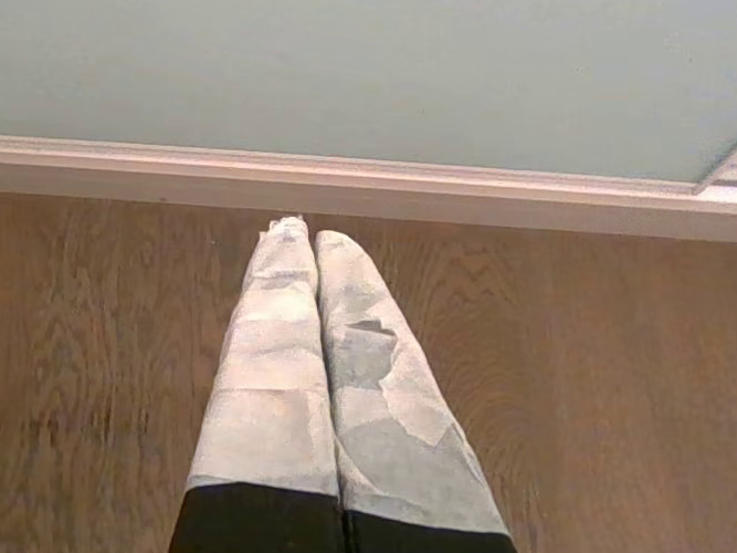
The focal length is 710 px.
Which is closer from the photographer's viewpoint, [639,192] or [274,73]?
[274,73]

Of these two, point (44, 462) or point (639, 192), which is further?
point (639, 192)

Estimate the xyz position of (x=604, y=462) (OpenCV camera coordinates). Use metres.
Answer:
(0.244, 0.197, 0.800)

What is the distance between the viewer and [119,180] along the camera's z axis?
77.4 cm

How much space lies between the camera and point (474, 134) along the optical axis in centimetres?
75.2

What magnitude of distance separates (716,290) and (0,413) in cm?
82.7

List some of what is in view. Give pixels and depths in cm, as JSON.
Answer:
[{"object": "door", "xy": [374, 9], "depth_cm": 59.5}]

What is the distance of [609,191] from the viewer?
84.6cm

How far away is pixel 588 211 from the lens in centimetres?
87.8

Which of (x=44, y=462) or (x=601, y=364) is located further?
(x=601, y=364)

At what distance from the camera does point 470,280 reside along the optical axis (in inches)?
33.77

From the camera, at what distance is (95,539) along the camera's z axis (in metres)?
0.638

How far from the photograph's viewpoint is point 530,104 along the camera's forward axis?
71.5 cm

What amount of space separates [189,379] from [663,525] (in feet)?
1.671

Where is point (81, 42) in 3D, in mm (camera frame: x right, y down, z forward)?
(-256, -210, 607)

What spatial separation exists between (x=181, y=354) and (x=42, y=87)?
0.997ft

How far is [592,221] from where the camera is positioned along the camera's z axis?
0.898 meters

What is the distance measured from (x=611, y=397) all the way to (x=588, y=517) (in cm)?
13.6
